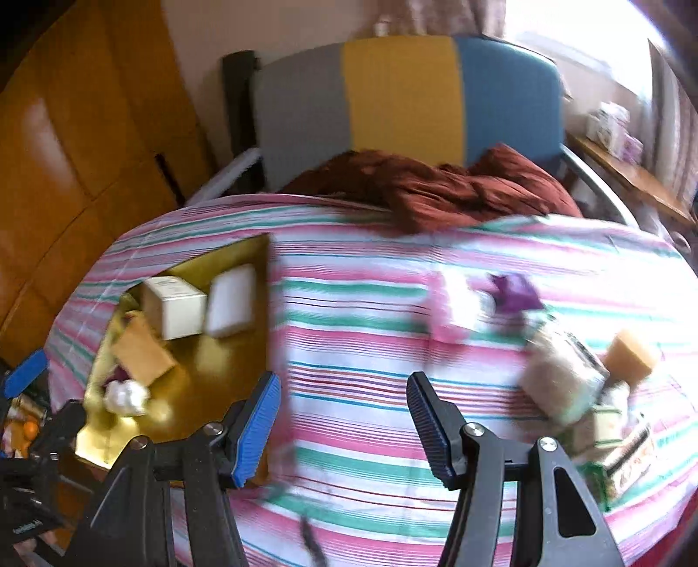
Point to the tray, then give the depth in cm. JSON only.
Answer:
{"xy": [262, 253], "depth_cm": 32.8}

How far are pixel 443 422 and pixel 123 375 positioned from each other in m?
0.348

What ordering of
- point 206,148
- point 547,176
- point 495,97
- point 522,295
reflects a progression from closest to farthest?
point 522,295, point 547,176, point 495,97, point 206,148

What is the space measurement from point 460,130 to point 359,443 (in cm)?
88.5

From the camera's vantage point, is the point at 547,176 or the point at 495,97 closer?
the point at 547,176

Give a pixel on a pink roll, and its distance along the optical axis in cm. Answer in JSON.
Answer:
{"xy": [454, 305], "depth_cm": 22.4}

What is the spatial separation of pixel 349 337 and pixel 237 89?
3.758ft

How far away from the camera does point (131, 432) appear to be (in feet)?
0.722

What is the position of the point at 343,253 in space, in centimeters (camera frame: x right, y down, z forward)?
(0.1, -6.6, 33.9)

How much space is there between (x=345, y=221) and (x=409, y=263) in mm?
132

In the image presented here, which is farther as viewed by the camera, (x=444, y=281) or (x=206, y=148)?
(x=206, y=148)

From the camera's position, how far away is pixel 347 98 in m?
0.690

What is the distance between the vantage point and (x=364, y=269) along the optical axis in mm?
315

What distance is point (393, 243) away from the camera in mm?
336

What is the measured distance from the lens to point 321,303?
0.294 m

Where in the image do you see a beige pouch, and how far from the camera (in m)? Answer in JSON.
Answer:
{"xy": [554, 380], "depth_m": 0.155}

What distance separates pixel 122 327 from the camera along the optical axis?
0.301 metres

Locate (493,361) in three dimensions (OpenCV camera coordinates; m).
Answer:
(0.139, 0.052, 0.216)

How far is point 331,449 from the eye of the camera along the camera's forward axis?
7.51 inches

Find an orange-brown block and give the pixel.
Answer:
[633, 353]

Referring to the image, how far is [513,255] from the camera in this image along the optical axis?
11.62 inches
